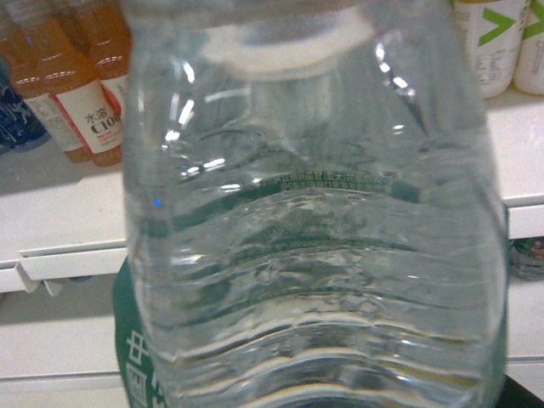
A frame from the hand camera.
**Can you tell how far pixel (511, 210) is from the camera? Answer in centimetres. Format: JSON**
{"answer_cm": 26.0}

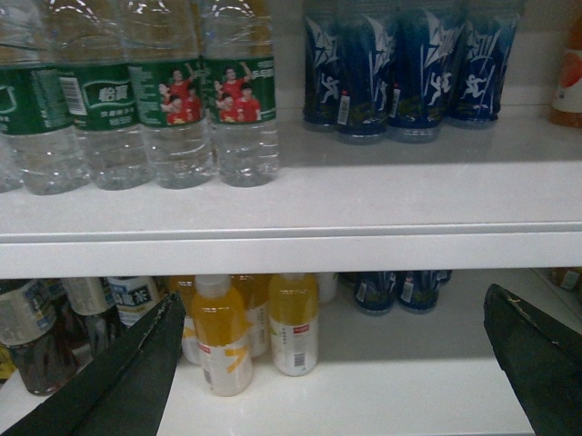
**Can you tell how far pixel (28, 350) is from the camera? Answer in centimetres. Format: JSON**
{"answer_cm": 45.3}

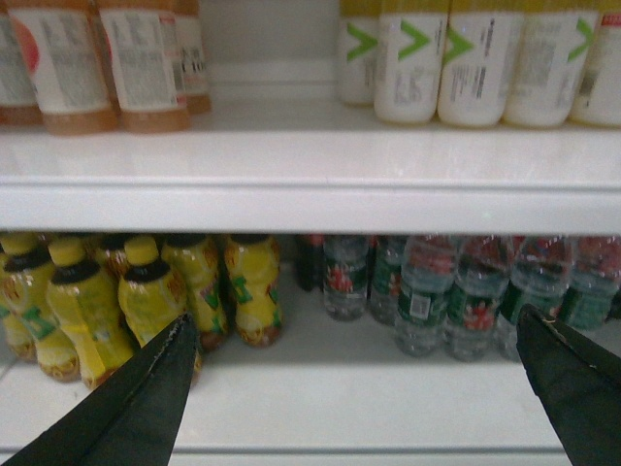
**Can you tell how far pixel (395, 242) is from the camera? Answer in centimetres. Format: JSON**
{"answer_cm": 50.4}

